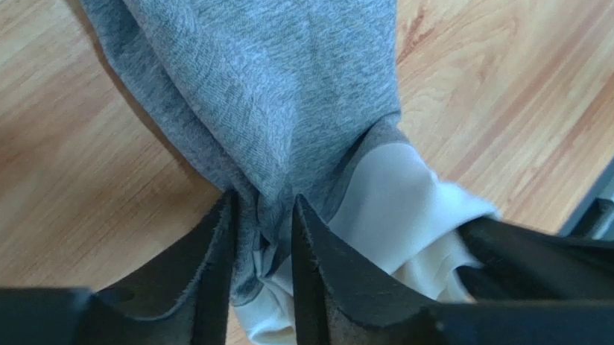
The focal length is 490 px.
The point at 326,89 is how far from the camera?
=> 14.3 centimeters.
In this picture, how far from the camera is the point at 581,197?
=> 33.7 centimeters.
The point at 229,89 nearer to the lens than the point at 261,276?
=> Yes.
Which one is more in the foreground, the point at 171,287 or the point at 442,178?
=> The point at 171,287.
